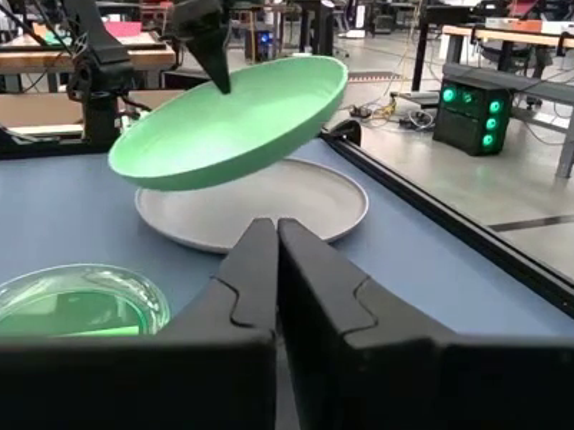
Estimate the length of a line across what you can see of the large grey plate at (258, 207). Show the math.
True size ≈ 25.2 cm
Edge pixels: (142, 218), (367, 194)
Apparent size = sqrt((367 - 142)^2 + (218 - 194)^2) = 226 px
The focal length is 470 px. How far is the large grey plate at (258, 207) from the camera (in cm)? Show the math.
Distance from the camera = focal length * true size / apparent size = 470 * 25.2 / 226 = 52.4 cm
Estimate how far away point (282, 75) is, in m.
0.536
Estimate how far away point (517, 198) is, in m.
2.785
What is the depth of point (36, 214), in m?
0.520
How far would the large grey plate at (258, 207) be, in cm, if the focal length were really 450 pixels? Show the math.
Distance from the camera = focal length * true size / apparent size = 450 * 25.2 / 226 = 50.2 cm
